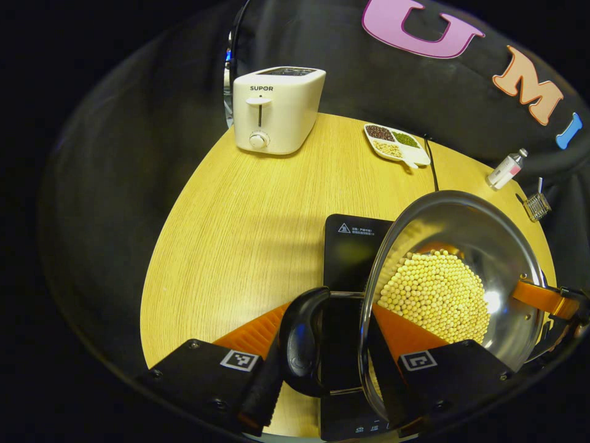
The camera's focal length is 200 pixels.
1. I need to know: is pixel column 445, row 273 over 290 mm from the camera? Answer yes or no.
no
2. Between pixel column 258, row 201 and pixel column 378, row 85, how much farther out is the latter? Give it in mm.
83 mm
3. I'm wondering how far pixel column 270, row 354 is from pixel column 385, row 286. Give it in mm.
133 mm
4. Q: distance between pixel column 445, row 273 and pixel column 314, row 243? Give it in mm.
169 mm
